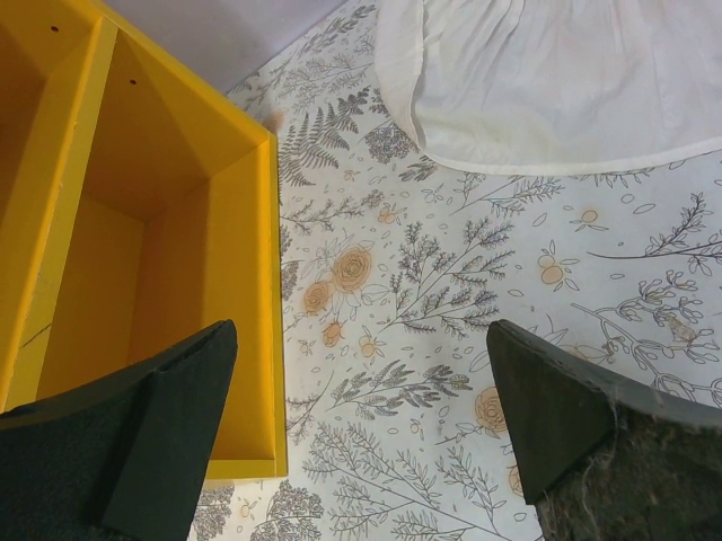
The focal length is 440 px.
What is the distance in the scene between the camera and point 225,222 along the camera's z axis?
1.535 ft

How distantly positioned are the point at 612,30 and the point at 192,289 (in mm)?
425

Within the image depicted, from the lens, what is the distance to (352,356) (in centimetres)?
33.5

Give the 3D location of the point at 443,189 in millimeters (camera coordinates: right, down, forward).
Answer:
(60, -66, 337)

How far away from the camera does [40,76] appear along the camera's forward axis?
37.2 cm

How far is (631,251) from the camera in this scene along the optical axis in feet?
0.816

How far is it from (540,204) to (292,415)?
24.1 cm

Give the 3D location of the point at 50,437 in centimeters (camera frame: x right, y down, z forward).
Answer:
(-4.5, 2.3, 6.3)

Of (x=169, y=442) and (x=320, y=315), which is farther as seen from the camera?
(x=320, y=315)

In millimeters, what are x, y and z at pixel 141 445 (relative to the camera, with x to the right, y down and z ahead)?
(-45, 34, 88)

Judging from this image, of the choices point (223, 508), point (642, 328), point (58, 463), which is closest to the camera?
point (58, 463)

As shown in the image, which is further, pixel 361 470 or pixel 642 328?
pixel 361 470

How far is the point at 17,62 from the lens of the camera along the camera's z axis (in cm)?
36.0

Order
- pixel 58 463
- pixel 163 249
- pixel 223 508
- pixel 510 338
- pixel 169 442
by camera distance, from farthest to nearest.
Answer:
pixel 163 249 > pixel 223 508 > pixel 510 338 > pixel 169 442 > pixel 58 463

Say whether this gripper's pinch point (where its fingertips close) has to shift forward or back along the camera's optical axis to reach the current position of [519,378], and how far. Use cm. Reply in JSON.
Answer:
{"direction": "back", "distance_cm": 2.6}

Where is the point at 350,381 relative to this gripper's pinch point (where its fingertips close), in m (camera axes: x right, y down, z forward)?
(-0.010, 0.060, 0.180)

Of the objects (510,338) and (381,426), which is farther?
(381,426)

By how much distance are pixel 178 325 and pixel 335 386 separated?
8.19 inches

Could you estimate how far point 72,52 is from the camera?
1.156 feet

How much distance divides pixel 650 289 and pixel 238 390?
308 millimetres

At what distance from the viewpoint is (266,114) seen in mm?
517

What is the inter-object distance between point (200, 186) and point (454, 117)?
0.317 m

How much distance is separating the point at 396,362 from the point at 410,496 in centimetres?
8.6

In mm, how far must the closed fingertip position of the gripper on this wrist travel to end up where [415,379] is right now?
162

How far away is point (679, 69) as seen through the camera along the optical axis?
26.2cm

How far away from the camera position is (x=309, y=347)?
36.2 cm

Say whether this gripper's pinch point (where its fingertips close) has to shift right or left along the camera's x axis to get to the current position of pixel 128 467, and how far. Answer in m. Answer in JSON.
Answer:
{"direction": "left", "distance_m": 0.044}
